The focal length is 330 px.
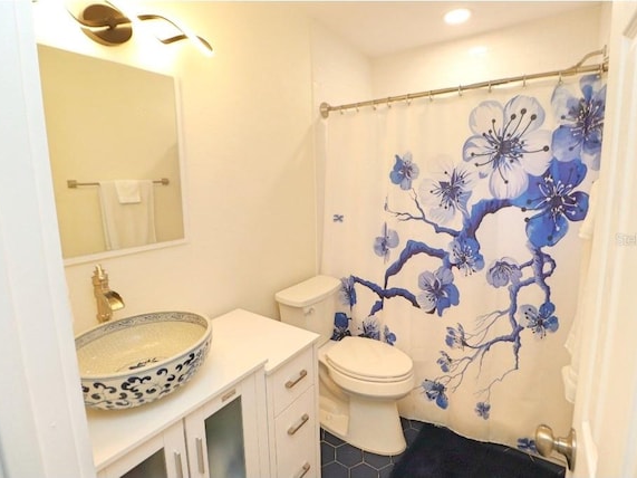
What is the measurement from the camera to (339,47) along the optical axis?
2.26 meters

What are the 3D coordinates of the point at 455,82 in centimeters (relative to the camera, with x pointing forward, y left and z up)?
(233, -97, 111)

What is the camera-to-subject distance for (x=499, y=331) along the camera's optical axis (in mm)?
1712

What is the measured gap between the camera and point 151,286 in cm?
134

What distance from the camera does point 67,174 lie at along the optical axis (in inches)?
42.9

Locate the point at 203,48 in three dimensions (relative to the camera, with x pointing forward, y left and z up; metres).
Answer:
(1.31, 0.45, 0.75)

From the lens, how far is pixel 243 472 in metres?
1.19

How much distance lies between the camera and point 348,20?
6.65ft

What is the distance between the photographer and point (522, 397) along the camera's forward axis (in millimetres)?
1713

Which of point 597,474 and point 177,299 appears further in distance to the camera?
point 177,299

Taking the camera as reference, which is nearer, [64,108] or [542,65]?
[64,108]

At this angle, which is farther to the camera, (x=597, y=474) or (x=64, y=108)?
(x=64, y=108)

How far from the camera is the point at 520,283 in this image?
5.31 feet

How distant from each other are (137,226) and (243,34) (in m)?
1.05

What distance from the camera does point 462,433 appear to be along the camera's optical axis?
1.89m

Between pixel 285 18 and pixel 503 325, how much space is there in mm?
2015

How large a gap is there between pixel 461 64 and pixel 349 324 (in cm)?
195

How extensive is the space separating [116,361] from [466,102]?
1.85 meters

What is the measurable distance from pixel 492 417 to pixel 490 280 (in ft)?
2.53

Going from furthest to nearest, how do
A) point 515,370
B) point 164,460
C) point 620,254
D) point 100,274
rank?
1. point 515,370
2. point 100,274
3. point 164,460
4. point 620,254

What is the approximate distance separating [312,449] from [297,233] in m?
1.14

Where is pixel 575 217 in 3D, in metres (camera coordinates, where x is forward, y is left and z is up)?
(1.45, -1.14, 0.10)

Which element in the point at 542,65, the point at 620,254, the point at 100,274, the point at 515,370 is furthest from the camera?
the point at 542,65
